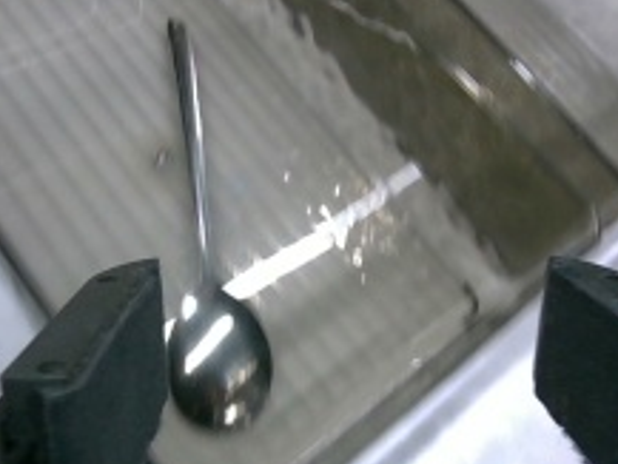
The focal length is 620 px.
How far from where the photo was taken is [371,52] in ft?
1.02

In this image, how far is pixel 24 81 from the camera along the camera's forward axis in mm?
257

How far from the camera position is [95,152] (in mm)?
250

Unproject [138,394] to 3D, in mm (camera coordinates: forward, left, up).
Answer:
(86, 24, -23)

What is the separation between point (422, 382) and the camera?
239 mm

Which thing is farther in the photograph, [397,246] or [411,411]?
[397,246]

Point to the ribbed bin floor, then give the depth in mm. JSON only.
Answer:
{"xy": [12, 98], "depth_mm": 252}

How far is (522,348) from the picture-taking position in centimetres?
25.8

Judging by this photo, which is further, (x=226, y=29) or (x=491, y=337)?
(x=226, y=29)

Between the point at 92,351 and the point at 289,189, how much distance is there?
195 millimetres

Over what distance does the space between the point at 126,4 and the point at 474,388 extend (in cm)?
23.0

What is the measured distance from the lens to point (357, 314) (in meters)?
0.24

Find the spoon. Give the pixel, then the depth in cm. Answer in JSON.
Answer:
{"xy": [217, 354], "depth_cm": 22.0}

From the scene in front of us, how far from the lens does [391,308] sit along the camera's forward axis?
250 millimetres

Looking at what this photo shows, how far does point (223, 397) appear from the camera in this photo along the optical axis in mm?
214

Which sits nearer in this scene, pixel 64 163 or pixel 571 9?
pixel 64 163

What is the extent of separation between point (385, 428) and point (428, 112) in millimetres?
154

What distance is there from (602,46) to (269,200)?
0.22m

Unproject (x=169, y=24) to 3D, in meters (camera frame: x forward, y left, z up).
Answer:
(0.288, 0.064, 0.096)
